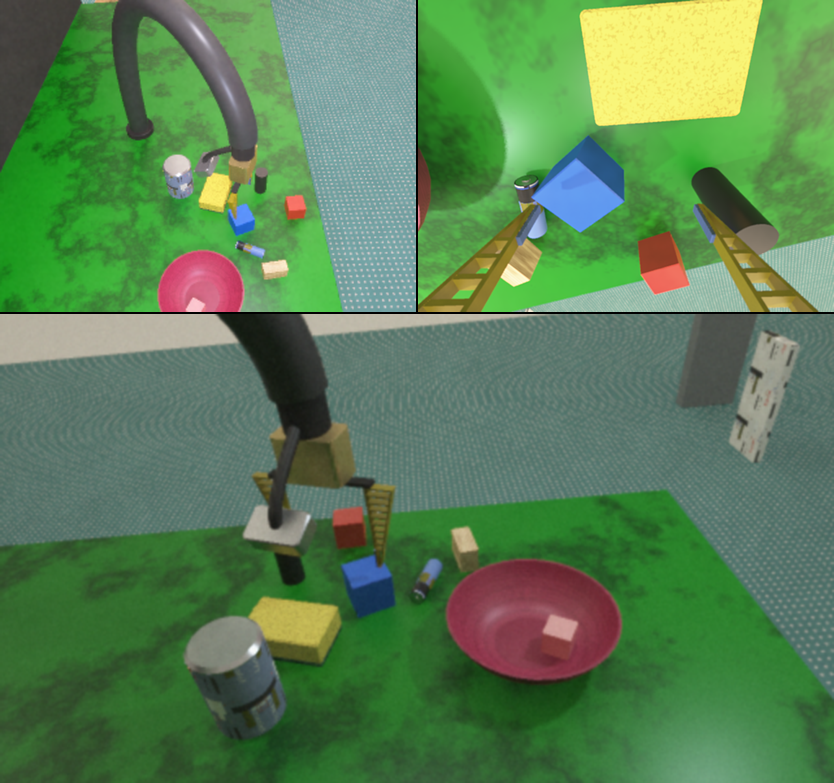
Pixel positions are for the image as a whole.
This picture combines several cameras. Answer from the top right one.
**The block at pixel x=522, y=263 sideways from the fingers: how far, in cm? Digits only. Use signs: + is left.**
11.4

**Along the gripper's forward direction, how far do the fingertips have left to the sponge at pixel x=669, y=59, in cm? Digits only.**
2.8

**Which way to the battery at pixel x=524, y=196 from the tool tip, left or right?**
left

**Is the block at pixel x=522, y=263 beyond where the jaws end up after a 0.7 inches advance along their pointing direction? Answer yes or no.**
yes

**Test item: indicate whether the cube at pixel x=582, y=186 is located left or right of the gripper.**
left

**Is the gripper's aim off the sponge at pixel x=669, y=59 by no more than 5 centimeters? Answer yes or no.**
no

